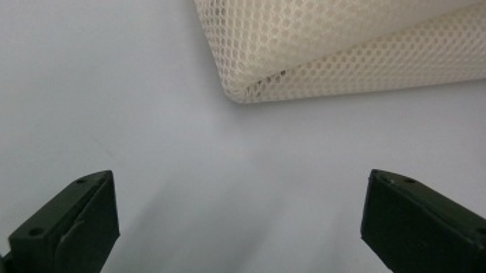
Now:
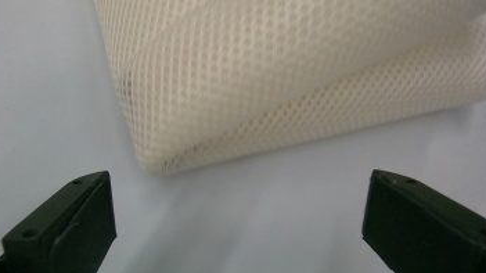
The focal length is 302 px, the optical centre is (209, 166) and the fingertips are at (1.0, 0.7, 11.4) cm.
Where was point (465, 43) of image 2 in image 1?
out of view
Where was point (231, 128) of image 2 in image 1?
[315, 60]
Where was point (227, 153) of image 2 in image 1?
[308, 89]
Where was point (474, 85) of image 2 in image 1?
out of view
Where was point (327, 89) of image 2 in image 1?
[402, 34]
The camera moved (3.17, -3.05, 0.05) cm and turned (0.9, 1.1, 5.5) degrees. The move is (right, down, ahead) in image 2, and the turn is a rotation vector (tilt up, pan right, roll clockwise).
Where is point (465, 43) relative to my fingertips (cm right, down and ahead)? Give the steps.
In image 1: out of view, so can't triangulate
Depth ≈ 15.8 cm
Right of the camera ≈ 13.6 cm
Down from the camera ≈ -6.5 cm
From the fingertips = (right, down, depth) - fingertips = (13.6, -6.5, 15.8) - (1.0, 0.7, 11.4) = (12.6, -7.2, 4.4) cm
Is that point where the fingertips would close? no
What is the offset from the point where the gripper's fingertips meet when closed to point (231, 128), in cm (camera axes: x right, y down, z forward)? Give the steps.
In image 1: (315, 60)
Lens distortion: small
Corrected for the turn = (315, 60) rotated by (-0.9, -1.1, -5.5) degrees = (298, 57)
Parallax in y = 57 - 128 = -71 px
Pixels from centre = 57 - 166 = -109 px
Depth = (focal length · move down - pixels from centre · move ahead) / parallax = (302 · (-3.05) - (-109) · 0.05) / (-71) = (-921.1 - (-5.45)) / (-71) = -915.65 / (-71) = 12.9 cm
Right of the camera = (x - centre x) · depth / focal length = (231 - 209) · 12.9 / 302 = 0.9 cm
Down from the camera = (y - centre y) · depth / focal length = (128 - 166) · 12.9 / 302 = -1.6 cm
From the fingertips = (right, down, depth) - fingertips = (0.9, -1.6, 12.9) - (1.0, 0.7, 11.4) = (-0.1, -2.3, 1.5) cm
Is that point where the fingertips would close? no
